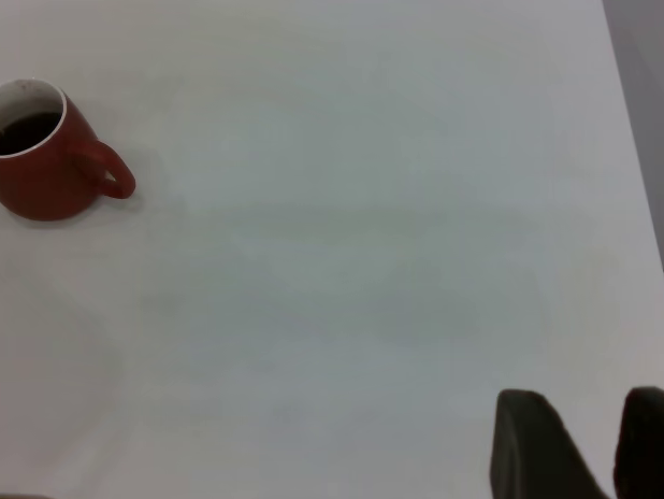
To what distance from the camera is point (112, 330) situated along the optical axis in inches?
20.17

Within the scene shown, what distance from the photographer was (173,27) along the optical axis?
67.5 centimetres

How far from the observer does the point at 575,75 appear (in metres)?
0.651

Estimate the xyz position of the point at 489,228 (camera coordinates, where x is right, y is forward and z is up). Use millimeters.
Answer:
(135, 564, 18)

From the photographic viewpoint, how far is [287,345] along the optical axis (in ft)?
1.667

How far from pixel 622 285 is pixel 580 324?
0.174ft

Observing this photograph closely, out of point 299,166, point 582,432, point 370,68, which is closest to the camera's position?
point 582,432

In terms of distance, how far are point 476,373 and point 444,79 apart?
0.984ft

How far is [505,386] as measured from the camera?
1.624ft

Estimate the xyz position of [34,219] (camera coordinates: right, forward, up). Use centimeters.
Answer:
(-25.3, 55.8, 2.5)

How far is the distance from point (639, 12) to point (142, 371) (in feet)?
2.121

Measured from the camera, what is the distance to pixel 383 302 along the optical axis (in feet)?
1.730

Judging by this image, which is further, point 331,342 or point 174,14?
point 174,14

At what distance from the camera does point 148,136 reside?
23.91 inches

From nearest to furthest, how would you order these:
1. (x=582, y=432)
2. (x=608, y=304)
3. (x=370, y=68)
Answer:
1. (x=582, y=432)
2. (x=608, y=304)
3. (x=370, y=68)

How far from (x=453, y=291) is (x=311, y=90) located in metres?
0.247

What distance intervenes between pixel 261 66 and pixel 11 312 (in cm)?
32.5

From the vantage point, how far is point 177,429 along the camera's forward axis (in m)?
0.475

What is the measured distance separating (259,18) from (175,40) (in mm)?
89

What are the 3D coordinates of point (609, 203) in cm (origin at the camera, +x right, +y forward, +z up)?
(24.2, 57.9, 4.0)

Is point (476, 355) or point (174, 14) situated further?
point (174, 14)

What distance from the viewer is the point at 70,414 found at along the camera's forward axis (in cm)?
47.9

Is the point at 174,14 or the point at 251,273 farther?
the point at 174,14
